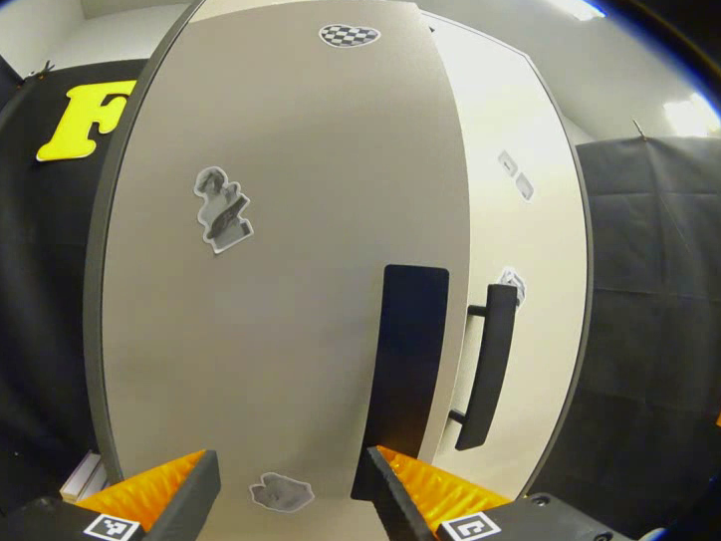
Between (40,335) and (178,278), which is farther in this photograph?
(40,335)

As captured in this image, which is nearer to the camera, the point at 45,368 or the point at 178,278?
the point at 178,278

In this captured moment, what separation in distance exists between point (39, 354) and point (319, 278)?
0.762 m

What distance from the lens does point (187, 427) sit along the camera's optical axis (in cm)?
17.9

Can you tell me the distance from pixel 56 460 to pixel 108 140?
3.254 feet

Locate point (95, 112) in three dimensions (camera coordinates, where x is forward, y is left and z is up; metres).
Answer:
(0.537, 0.668, 0.538)

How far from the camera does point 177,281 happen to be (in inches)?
7.33

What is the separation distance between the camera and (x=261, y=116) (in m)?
0.196

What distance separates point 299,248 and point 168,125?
0.161 meters

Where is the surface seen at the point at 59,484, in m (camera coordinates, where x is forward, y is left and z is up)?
(0.360, 0.788, -0.657)

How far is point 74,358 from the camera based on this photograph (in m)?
0.480

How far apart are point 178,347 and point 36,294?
65.2cm

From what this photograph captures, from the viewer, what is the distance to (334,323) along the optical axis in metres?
0.188

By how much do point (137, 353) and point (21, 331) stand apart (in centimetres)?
64.7

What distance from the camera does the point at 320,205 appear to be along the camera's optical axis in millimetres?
192

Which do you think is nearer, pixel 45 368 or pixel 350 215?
pixel 350 215

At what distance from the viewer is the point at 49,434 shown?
39.2 centimetres

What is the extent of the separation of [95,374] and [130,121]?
25.0cm

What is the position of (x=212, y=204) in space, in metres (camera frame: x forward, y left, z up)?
(0.191, 0.095, 0.052)

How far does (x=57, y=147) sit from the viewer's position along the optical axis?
0.477 metres

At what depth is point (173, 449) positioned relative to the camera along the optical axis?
17.6 cm
